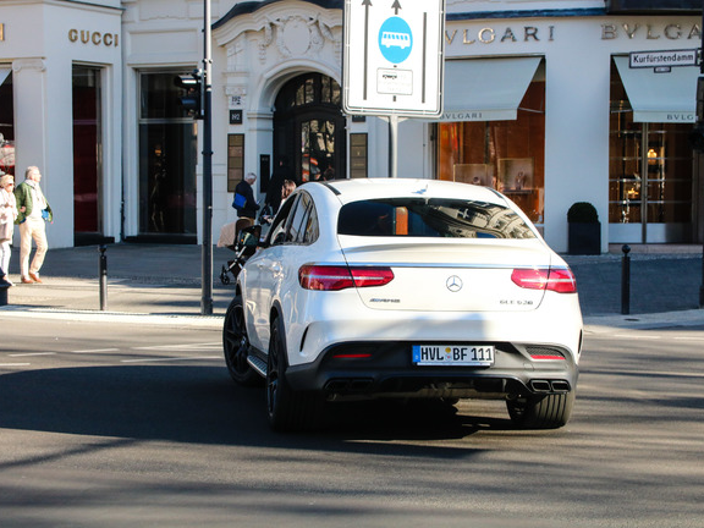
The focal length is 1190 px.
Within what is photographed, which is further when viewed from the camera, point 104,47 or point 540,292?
point 104,47

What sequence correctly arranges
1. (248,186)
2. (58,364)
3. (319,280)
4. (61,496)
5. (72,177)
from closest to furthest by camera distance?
1. (61,496)
2. (319,280)
3. (58,364)
4. (248,186)
5. (72,177)

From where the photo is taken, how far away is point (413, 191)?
7880mm

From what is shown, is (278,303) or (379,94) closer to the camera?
(278,303)

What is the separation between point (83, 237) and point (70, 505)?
71.8 ft

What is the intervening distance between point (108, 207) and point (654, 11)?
1275 cm

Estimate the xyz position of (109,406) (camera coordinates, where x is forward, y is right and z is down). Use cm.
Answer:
(862, -176, 103)

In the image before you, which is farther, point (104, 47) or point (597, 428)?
point (104, 47)

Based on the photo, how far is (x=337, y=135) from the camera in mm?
26332

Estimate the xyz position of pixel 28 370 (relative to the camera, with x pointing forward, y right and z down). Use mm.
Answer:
(10430, -2836, 938)

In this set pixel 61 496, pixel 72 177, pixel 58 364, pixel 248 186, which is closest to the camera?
pixel 61 496

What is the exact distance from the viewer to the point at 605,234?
78.8 feet

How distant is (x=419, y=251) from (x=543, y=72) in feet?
59.3

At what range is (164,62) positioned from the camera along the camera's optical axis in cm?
2702

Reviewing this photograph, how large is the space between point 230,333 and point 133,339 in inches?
140

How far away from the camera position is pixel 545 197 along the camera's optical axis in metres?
24.2

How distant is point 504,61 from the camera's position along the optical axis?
24.3 m

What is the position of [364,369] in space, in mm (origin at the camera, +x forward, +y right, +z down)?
(6871, 74, 612)

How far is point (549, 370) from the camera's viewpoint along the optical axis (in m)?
7.05

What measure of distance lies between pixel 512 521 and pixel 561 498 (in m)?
0.55

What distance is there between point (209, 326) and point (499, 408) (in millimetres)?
6425

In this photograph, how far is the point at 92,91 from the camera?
27.2 meters

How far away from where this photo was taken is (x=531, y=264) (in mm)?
7116
